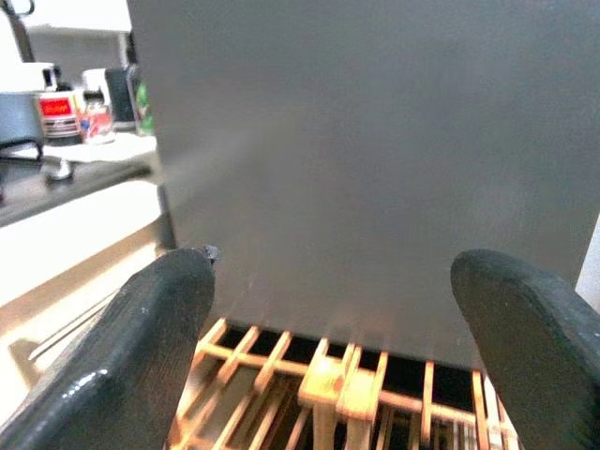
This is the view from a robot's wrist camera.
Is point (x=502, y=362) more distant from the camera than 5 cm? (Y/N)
Y
